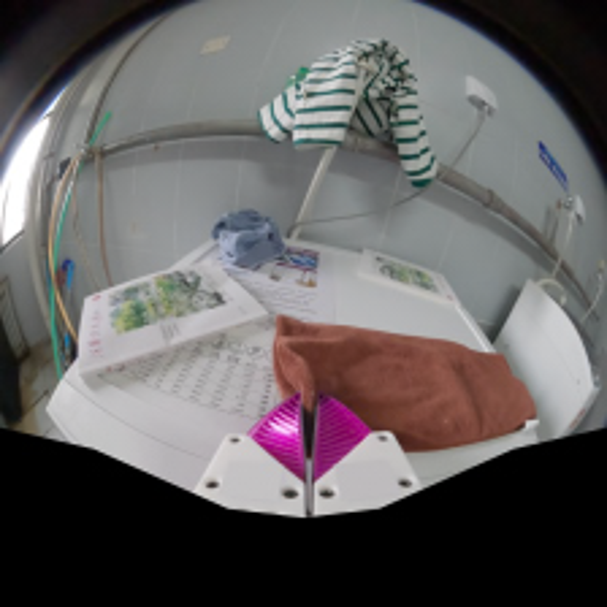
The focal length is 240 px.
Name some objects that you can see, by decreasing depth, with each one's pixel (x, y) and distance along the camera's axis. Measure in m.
- white book: [378, 266]; 0.506 m
- blue cap: [247, 239]; 0.421 m
- metal pipe: [356, 142]; 0.402 m
- white book: [153, 312]; 0.238 m

